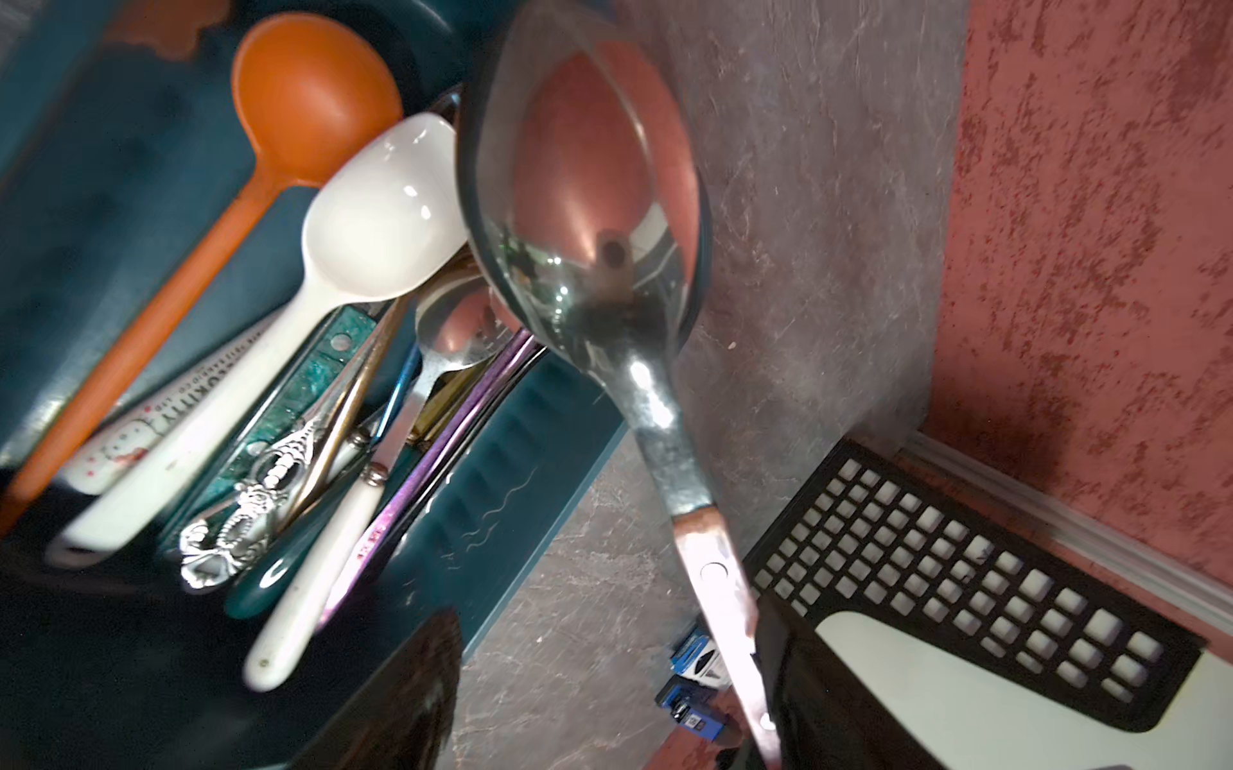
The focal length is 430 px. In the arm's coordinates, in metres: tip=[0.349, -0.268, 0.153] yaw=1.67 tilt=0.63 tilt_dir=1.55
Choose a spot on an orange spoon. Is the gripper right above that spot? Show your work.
Orange spoon: pixel (314, 92)
Where the gripper would land: (444, 391)
Offset right in the image ≈ -0.016 m
Offset up in the image ≈ 0.096 m
Image right, in the arm's axes = (cos(yaw), sin(yaw)) = (cos(1.67), sin(1.67)) = (-0.099, 0.995)
Image up, in the arm's axes = (-sin(yaw), cos(yaw)) = (-0.995, -0.099)
Move = offset right × image right + offset up × image up = -0.016 × (-0.099, 0.995) + 0.096 × (-0.995, -0.099) = (-0.094, -0.025) m
Target = tip + move = (0.349, -0.268) + (-0.094, -0.025) = (0.255, -0.293) m
Length of the move = √((-0.094)² + (-0.025)²) = 0.097 m
Lined up (within 0.02 m)? 0.097 ≥ 0.02, so no
